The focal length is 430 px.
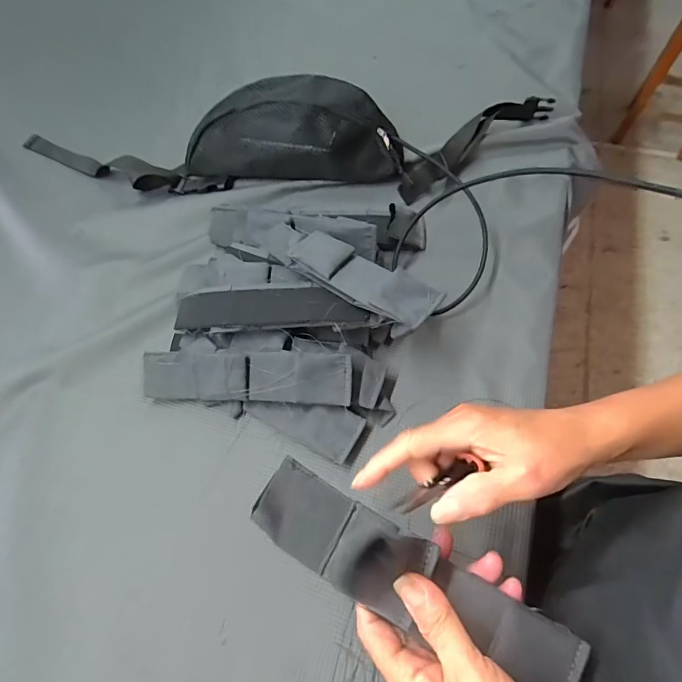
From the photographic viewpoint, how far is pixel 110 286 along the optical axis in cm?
49.3

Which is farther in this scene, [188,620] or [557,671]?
[188,620]

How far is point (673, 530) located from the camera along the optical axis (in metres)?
0.21

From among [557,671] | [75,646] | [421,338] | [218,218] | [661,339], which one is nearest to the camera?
[557,671]

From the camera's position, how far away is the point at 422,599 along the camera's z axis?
22.2 cm

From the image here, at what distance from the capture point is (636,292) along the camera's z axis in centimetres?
143.8

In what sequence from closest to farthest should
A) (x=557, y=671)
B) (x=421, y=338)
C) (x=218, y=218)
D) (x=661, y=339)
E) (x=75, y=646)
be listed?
(x=557, y=671) < (x=75, y=646) < (x=421, y=338) < (x=218, y=218) < (x=661, y=339)

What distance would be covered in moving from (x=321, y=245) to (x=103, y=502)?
0.31 meters

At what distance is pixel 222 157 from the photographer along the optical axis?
567 mm

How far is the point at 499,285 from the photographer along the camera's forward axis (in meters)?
0.48

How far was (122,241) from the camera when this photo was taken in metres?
0.54

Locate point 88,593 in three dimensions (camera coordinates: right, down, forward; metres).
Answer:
(-0.205, 0.204, 0.347)

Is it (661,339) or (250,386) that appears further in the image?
(661,339)

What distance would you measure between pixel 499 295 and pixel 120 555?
0.44 meters

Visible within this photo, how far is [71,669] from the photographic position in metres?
0.32

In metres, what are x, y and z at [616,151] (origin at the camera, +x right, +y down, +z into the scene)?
(1.045, -0.717, 1.625)

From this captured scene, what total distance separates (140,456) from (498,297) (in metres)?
0.40

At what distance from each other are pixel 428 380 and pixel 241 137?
1.289 ft

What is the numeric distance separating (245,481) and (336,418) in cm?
10.2

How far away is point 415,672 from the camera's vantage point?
21.3 centimetres

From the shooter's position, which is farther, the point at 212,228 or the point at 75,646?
the point at 212,228

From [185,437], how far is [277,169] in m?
0.36

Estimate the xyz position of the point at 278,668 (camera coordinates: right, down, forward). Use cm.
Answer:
(-4.8, 24.9, 32.6)
